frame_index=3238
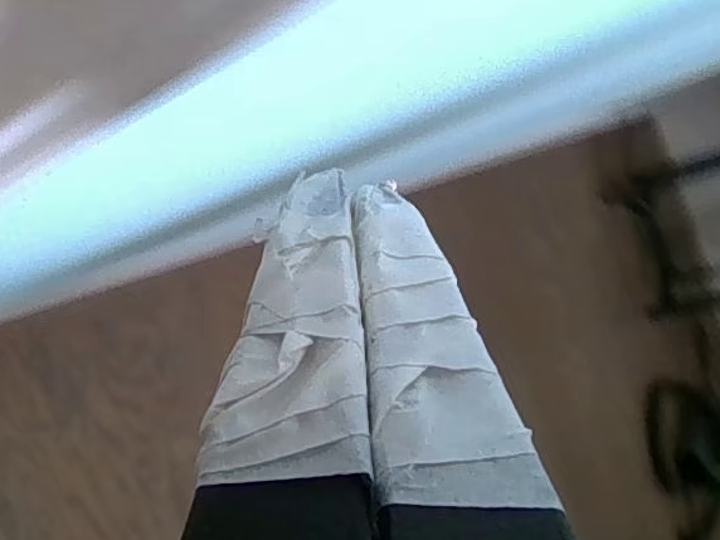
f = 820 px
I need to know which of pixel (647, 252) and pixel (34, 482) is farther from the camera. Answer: pixel (647, 252)
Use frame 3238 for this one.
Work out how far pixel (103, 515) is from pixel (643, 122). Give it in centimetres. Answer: 174
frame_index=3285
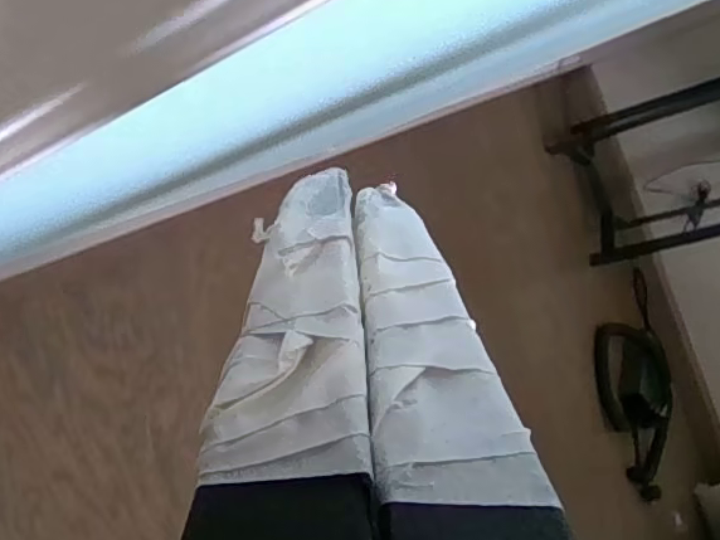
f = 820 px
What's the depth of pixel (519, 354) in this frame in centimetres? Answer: 157
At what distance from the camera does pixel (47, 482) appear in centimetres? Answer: 72
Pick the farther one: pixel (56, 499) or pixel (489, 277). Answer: pixel (489, 277)
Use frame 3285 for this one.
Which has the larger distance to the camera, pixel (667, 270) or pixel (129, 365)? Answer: pixel (667, 270)
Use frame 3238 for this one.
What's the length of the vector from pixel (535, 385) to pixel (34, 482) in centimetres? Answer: 98
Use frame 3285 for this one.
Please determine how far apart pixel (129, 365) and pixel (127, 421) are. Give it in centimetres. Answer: 6
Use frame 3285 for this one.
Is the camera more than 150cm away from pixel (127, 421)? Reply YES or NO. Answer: NO
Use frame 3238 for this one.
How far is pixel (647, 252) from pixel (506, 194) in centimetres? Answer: 64
